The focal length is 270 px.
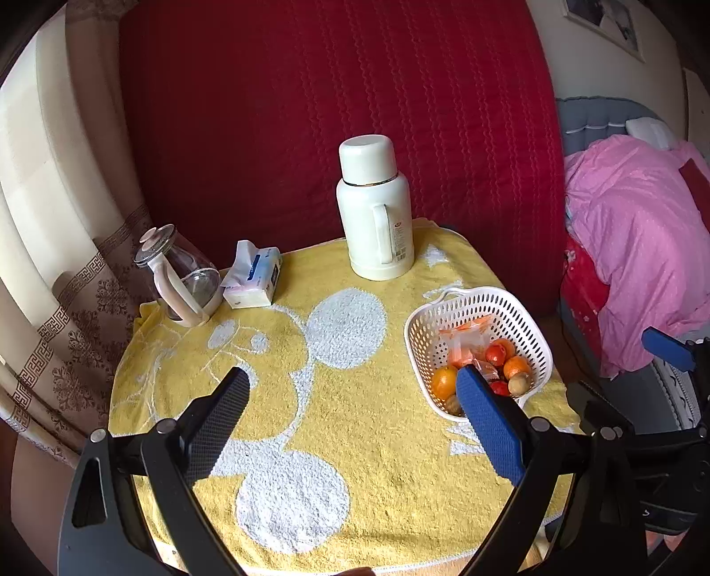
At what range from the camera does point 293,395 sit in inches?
14.40

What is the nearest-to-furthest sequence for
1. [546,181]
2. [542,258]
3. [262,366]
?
1. [262,366]
2. [546,181]
3. [542,258]

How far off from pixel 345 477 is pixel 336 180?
2.821 feet

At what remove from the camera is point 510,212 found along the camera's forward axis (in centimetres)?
90.1

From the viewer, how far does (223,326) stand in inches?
19.11

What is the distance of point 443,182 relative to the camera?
2.871 ft

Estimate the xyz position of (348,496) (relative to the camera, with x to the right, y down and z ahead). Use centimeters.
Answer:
(-0.4, 23.9, 25.4)

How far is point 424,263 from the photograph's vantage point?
1.676 feet

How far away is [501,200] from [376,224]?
0.77 meters

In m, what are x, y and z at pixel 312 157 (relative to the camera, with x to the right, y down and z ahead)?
(-0.135, -0.454, 0.840)

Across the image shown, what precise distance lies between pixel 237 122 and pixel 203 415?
0.99 meters

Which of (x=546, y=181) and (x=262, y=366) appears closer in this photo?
(x=262, y=366)

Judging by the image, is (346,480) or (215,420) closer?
(215,420)

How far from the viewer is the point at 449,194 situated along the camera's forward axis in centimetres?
89.2

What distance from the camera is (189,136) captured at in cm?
75.8

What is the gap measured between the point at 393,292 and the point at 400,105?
0.70 metres

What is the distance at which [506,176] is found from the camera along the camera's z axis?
2.762 ft

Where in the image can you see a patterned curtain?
(58, 221)
